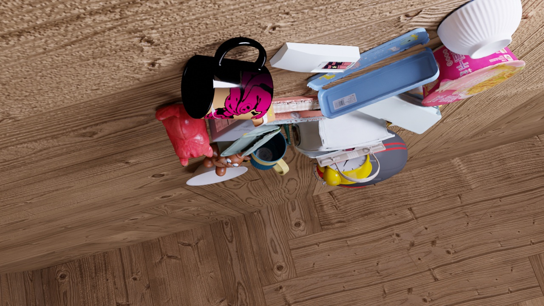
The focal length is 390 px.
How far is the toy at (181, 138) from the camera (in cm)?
63.9
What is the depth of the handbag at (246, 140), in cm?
78.2
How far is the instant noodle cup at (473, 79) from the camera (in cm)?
72.3
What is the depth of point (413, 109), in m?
0.878
